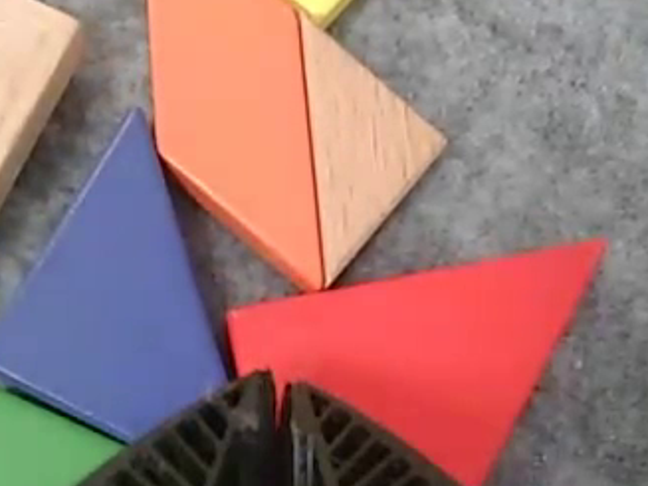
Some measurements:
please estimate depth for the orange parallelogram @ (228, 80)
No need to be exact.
153 mm
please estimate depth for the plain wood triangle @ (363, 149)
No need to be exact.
156 mm
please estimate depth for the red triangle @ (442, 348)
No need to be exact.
150 mm
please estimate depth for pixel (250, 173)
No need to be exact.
150 mm
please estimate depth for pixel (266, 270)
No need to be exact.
154 mm
